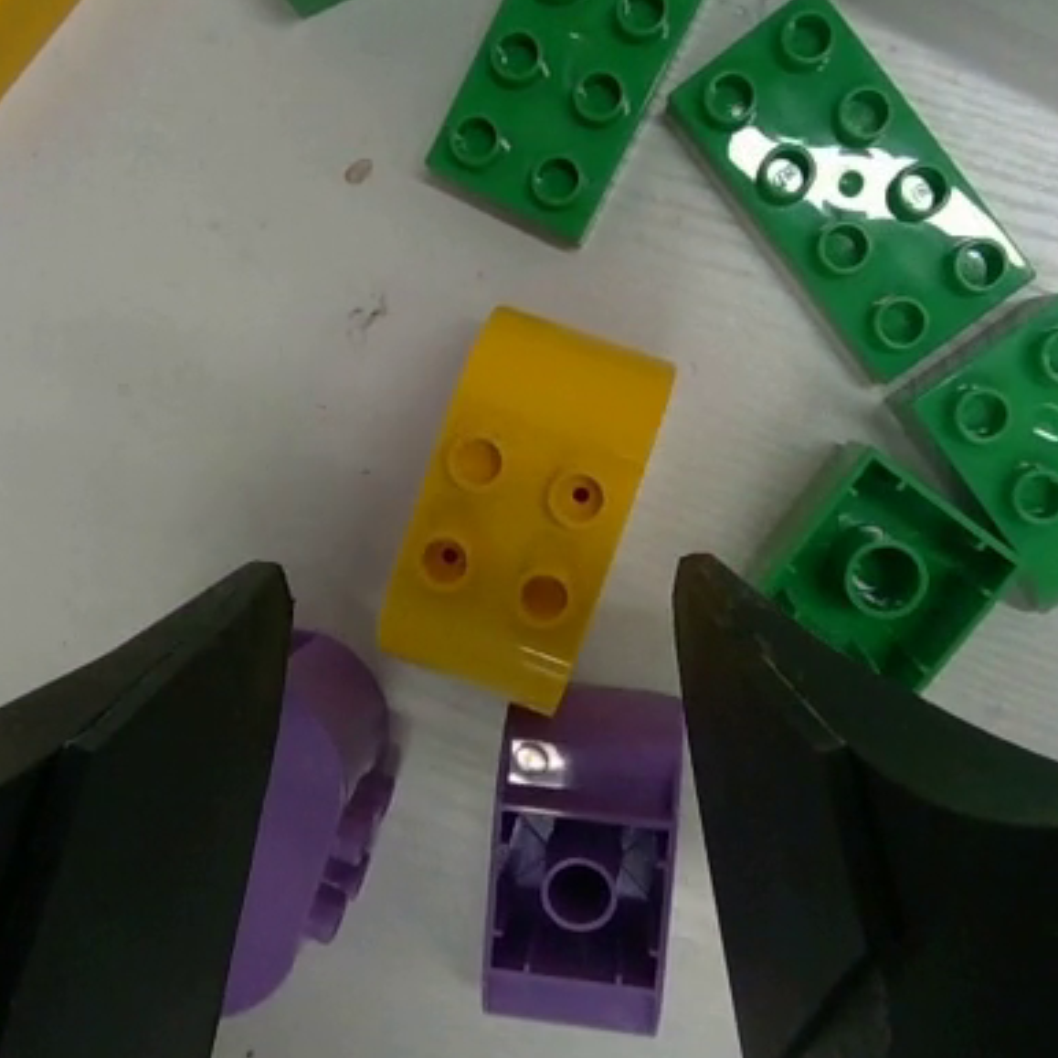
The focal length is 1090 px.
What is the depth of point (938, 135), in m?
0.191
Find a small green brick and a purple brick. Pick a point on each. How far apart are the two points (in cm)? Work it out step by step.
Small green brick: at (796, 119), depth ≈ 18.5 cm
Purple brick: at (596, 768), depth ≈ 18.5 cm
Gap across the image ≈ 11.6 cm
Depth gap = 18.5 − 18.5 = 0.0 cm
Distance = √(gap across the image² + depth gap²) = √(11.6² + 0.0²) = 11.6 cm
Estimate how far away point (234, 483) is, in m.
0.210
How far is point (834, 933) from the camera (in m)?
0.073
